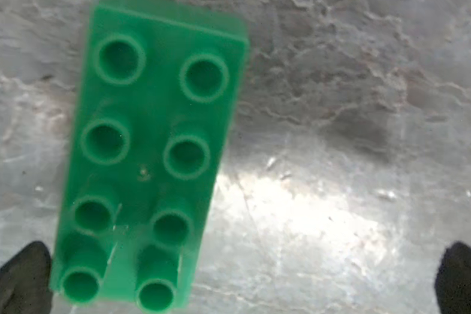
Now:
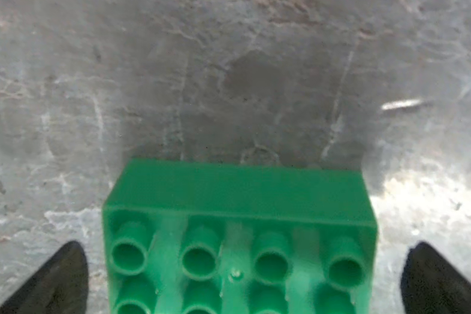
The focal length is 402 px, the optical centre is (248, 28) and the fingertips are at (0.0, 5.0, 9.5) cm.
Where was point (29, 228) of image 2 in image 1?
[2, 7]
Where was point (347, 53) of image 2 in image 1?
out of view
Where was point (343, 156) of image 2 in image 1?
out of view
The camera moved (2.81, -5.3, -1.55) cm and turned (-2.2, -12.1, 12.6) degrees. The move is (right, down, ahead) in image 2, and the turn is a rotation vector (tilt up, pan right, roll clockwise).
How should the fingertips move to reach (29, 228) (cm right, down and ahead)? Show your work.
In image 1: (2, 7)
Lens distortion: small
Corrected for the turn = (2, 7) rotated by (2.2, 12.1, -12.6) degrees = (106, 35)
Disparity in y = 35 - 228 = -193 px
Pixels from centre = 35 - 28 = 7 px
Depth = (focal length · move down - pixels from centre · move ahead) / disparity = (402 · (-5.3) - 7 · (-1.55)) / (-193) = (-2130.6 - (-10.85)) / (-193) = -2119.75 / (-193) = 11.0 cm
Right of the camera ≈ -6.0 cm
Down from the camera ≈ 5.1 cm
From the fingertips = (right, down, depth) - fingertips = (-6.0, 5.1, 11.0) - (0.0, 5.0, 9.5) = (-6.0, 0.1, 1.5) cm
Is that point where the fingertips would close? no
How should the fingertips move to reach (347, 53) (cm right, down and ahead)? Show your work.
In image 1: out of view, so can't triangulate
Depth ≈ 9.8 cm
Right of the camera = (x - centre x) · depth / focal length = (347 - 248) · 9.8 / 402 = 2.4 cm
Down from the camera = (y - centre y) · depth / focal length = (53 - 28) · 9.8 / 402 = 0.6 cm
From the fingertips = (right, down, depth) - fingertips = (2.4, 0.6, 9.8) - (0.0, 5.0, 9.5) = (2.4, -4.4, 0.3) cm
Is that point where the fingertips would close? no
